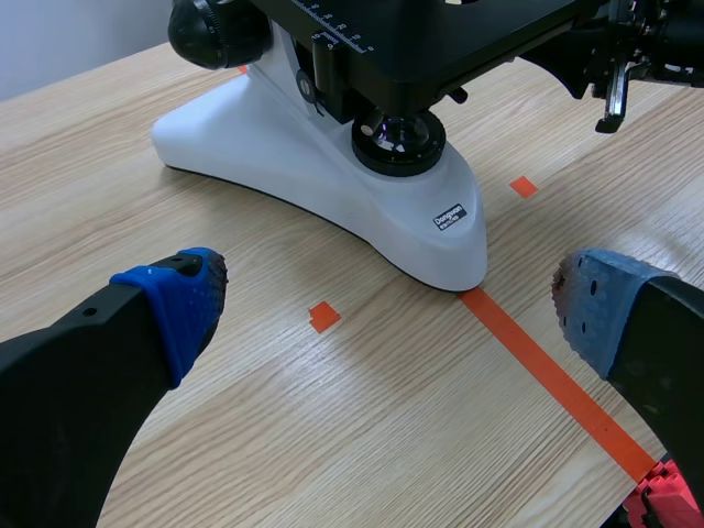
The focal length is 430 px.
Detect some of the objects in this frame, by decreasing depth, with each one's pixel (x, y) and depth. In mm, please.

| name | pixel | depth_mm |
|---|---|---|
| orange tape strip | [523, 186] | 384 |
| orange tape strip | [322, 316] | 316 |
| white microscope | [330, 118] | 304 |
| orange tape strip | [633, 459] | 268 |
| red plastic part | [669, 496] | 242 |

